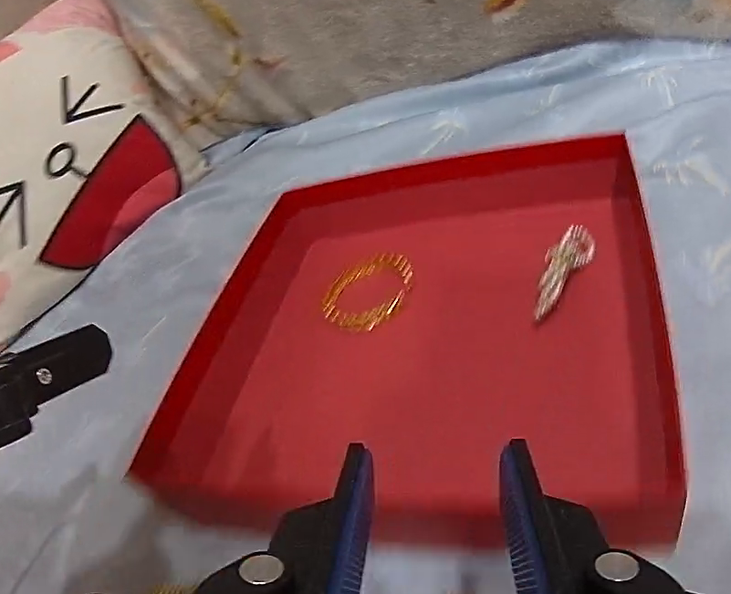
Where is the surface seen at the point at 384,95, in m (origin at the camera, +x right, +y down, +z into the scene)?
(0.016, -0.207, 0.556)

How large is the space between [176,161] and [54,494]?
1.267 ft

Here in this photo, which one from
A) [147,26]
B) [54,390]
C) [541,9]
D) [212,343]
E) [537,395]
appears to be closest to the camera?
[54,390]

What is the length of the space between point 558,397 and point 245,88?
1.652ft

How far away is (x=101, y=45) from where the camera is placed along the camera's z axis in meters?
0.573

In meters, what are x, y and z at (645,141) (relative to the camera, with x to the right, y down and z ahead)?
(0.188, -0.109, 0.342)

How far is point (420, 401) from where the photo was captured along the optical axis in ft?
0.927

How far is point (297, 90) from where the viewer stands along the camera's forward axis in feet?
1.898

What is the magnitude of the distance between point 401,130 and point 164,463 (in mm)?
327

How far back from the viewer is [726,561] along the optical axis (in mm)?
163

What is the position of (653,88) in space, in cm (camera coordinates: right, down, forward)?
(20.8, -15.8, 35.9)

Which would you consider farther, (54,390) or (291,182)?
(291,182)

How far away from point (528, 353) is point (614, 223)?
0.112 metres

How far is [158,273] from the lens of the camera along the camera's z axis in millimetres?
504

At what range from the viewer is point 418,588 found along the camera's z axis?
0.208 metres

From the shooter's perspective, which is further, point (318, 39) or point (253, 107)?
point (253, 107)

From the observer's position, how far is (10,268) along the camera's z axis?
1.675 ft

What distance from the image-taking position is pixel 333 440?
0.935ft

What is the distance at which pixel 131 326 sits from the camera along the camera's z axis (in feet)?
1.498

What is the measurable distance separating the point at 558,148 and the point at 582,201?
4.1 cm

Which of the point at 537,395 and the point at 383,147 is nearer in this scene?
the point at 537,395

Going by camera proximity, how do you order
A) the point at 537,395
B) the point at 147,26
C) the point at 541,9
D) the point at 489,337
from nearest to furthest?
the point at 537,395 → the point at 489,337 → the point at 541,9 → the point at 147,26

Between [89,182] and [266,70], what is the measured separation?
0.724 ft
